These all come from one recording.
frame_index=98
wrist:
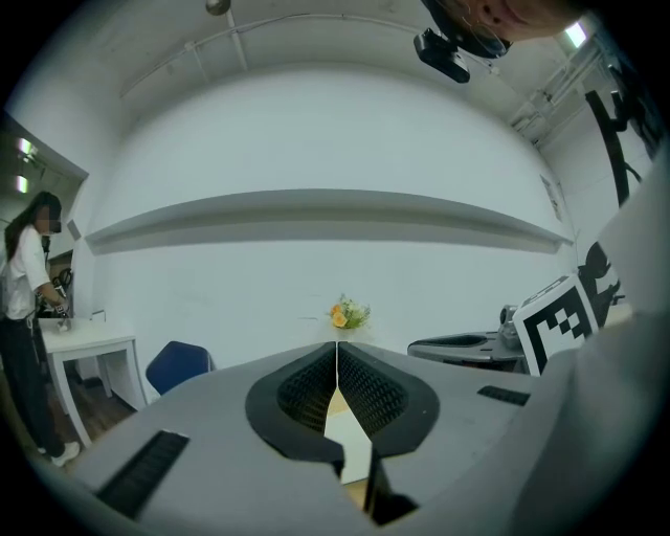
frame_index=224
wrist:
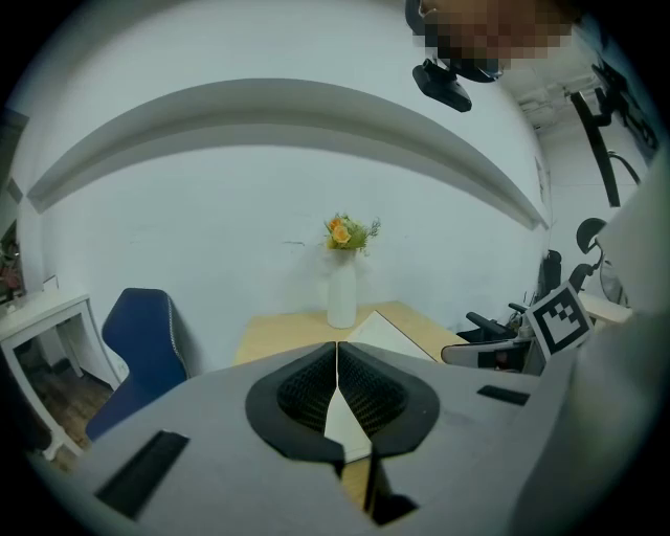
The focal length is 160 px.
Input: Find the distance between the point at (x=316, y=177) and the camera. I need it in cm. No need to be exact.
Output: Around 50 cm.
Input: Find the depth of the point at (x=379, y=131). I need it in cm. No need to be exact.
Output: Around 52 cm.
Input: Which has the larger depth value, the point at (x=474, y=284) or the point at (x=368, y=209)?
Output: The point at (x=474, y=284).
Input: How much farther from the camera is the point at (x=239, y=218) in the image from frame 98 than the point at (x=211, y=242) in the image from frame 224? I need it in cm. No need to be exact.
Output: 24 cm.
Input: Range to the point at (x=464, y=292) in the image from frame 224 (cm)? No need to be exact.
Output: Around 80 cm.
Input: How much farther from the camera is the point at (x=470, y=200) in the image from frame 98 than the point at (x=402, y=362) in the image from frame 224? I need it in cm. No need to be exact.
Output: 53 cm.
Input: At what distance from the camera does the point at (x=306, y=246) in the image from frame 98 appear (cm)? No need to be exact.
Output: Around 68 cm.
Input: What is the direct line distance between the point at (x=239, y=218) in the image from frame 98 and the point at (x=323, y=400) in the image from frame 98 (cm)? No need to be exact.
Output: Around 81 cm.
